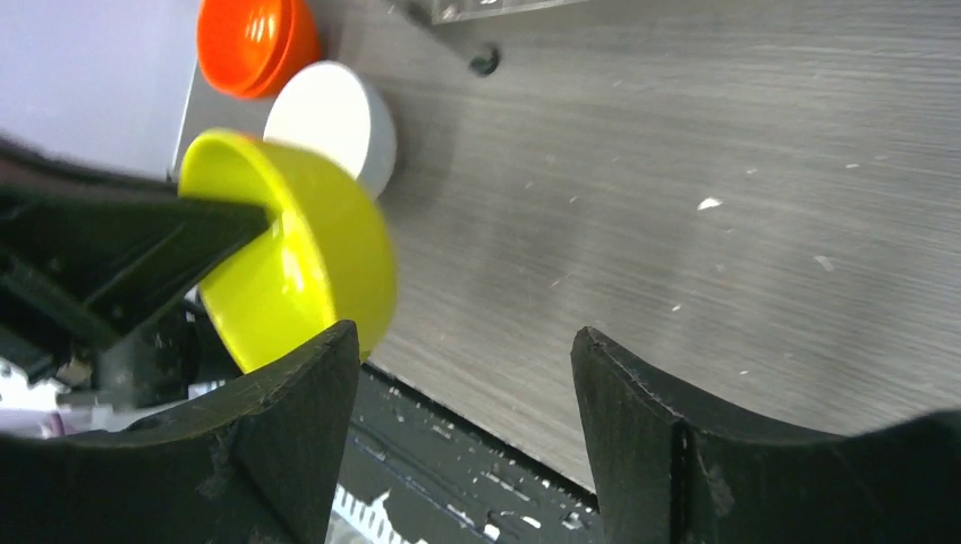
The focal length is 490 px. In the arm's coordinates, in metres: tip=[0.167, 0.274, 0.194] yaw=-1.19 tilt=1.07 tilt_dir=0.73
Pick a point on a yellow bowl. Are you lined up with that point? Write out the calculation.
Yellow bowl: pixel (252, 291)
Going straight down, the gripper lands at: (627, 330)
Offset right in the image ≈ -0.133 m
Offset up in the image ≈ 0.020 m
Image right, in the arm's axes = (cos(yaw), sin(yaw)) = (cos(-1.19), sin(-1.19)) = (0.372, -0.928)
Image up, in the arm's axes = (-sin(yaw), cos(yaw)) = (0.928, 0.372)
Move = offset right × image right + offset up × image up = -0.133 × (0.372, -0.928) + 0.020 × (0.928, 0.372) = (-0.031, 0.131) m
Goal = tip + move = (0.167, 0.274) + (-0.031, 0.131) = (0.136, 0.405) m
Distance to move = √((-0.031)² + 0.131²) = 0.135 m
Lined up (within 0.02 m)? 0.135 ≥ 0.02, so no
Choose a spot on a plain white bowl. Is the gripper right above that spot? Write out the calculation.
Plain white bowl: pixel (329, 119)
Going straight down, the gripper lands at: (627, 330)
Offset right in the image ≈ -0.194 m
Offset up in the image ≈ 0.155 m
Image right, in the arm's axes = (cos(yaw), sin(yaw)) = (cos(-1.19), sin(-1.19)) = (0.372, -0.928)
Image up, in the arm's axes = (-sin(yaw), cos(yaw)) = (0.928, 0.372)
Move = offset right × image right + offset up × image up = -0.194 × (0.372, -0.928) + 0.155 × (0.928, 0.372) = (0.072, 0.238) m
Goal = tip + move = (0.167, 0.274) + (0.072, 0.238) = (0.239, 0.512) m
Distance to move = √(0.072² + 0.238²) = 0.249 m
Lined up (within 0.02 m)? 0.249 ≥ 0.02, so no
